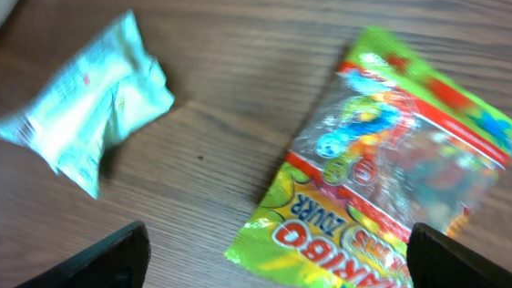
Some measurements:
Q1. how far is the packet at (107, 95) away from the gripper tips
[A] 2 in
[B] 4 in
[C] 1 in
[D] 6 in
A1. D

